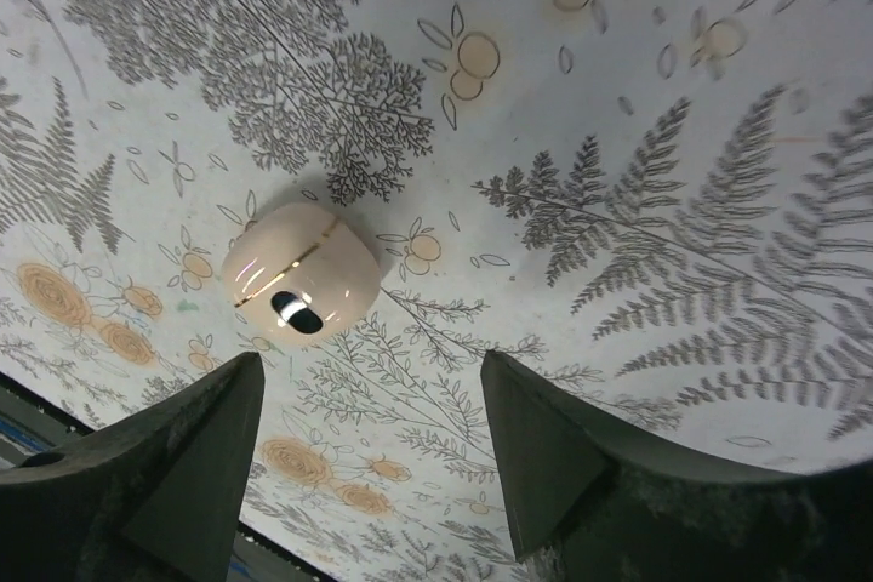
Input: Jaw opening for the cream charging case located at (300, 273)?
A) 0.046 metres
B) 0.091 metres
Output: A
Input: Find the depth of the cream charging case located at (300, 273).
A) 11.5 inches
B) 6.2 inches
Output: B
